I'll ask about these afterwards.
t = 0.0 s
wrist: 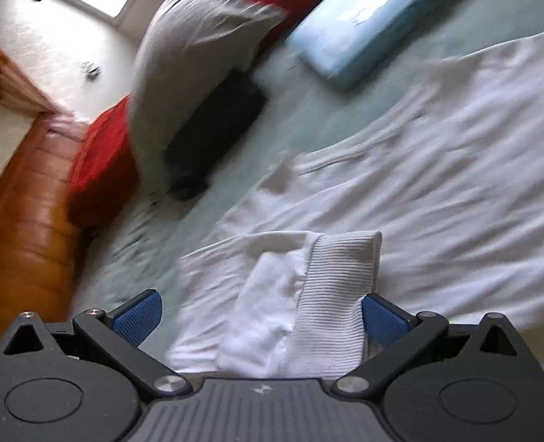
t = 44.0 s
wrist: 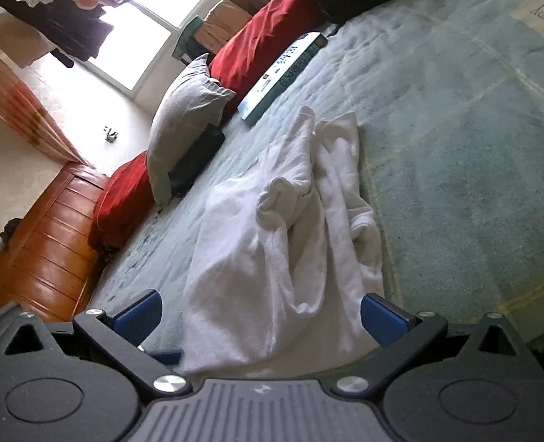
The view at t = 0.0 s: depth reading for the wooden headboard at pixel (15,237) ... 96.4 centimetres
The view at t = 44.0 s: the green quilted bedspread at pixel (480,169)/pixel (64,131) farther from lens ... Pixel (64,131)
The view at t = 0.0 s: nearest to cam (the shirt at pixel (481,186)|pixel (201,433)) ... Pixel (201,433)
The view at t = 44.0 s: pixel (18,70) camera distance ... 158.3 centimetres
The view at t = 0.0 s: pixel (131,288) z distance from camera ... 51.9 centimetres
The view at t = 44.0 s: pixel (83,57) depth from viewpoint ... 169.3 centimetres
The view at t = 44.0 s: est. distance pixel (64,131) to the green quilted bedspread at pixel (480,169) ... 249.1 centimetres
